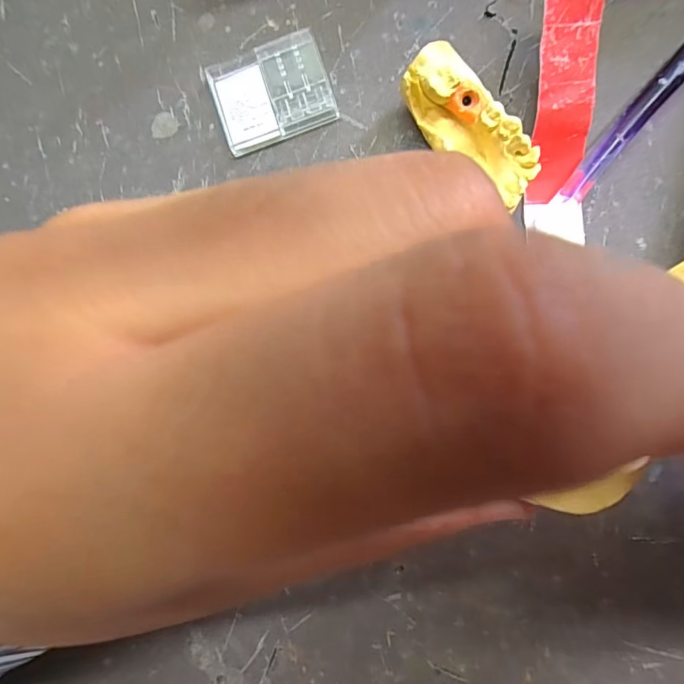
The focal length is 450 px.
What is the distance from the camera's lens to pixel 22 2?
7.35 inches

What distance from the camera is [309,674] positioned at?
179mm

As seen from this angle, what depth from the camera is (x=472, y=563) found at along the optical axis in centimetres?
17.3

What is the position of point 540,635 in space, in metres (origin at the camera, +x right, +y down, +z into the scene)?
(0.075, 0.110, 0.171)

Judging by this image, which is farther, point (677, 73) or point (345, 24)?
point (345, 24)

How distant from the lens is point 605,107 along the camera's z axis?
0.167 meters

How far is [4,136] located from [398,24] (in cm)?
16.6

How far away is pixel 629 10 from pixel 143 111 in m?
0.188

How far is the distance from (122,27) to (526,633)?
0.937 feet

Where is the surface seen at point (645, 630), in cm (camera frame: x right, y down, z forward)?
(11.2, 10.6, 16.7)

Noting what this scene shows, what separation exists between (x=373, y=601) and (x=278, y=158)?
0.177 metres

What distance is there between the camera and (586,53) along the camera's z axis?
0.152 m

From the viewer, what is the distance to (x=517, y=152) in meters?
0.145

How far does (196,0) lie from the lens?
0.180 m

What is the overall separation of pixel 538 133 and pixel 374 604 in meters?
0.185

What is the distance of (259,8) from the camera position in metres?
0.178

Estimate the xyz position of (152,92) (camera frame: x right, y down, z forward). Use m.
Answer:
(-0.076, -0.100, 0.182)

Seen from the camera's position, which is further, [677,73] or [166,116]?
[166,116]

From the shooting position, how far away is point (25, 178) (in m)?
0.187

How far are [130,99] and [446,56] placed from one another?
0.124 m
